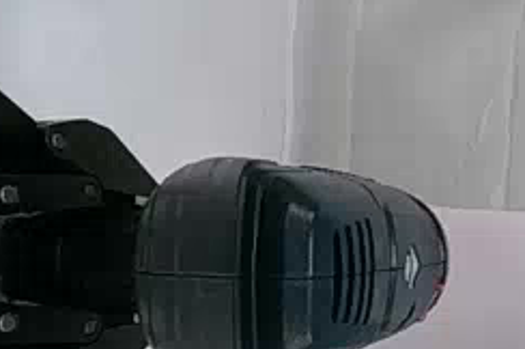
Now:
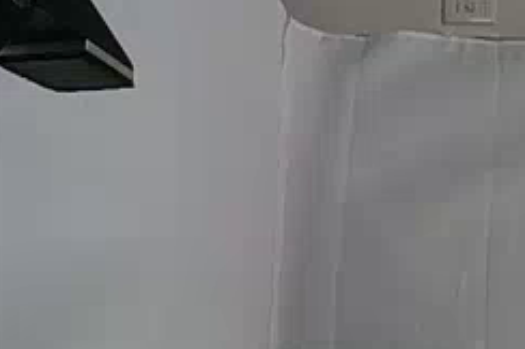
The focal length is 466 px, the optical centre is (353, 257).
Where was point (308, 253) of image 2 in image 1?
[321, 87]
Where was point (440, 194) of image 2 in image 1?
[464, 20]
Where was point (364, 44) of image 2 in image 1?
out of view
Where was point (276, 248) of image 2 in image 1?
[287, 80]
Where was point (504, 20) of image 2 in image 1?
out of view
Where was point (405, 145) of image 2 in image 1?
out of view
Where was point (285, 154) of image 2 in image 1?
out of view
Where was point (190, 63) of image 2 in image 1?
out of view
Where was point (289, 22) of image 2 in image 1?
out of view
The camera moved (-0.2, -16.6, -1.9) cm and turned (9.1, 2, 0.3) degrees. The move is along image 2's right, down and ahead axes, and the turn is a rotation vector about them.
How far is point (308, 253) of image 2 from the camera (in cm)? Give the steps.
In image 1: (321, 87)
Lens distortion: small
With the camera's turn undone = (321, 87) rotated by (-9.1, -2, -0.3) degrees = (306, 167)
Parallax in y = 167 − 253 = -86 px
Pixels from centre = 167 − 257 = -90 px
Depth = (focal length × move down − pixels from centre × move ahead) ÷ parallax = (466 × (-16.6) − (-90) × (-1.9)) ÷ (-86) = (-7735.6 − 171) ÷ (-86) = -7906.6 ÷ (-86) = 91.9 cm
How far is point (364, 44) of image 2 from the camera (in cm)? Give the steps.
In image 1: out of view, so can't triangulate
Estimated depth ≈ 92.9 cm
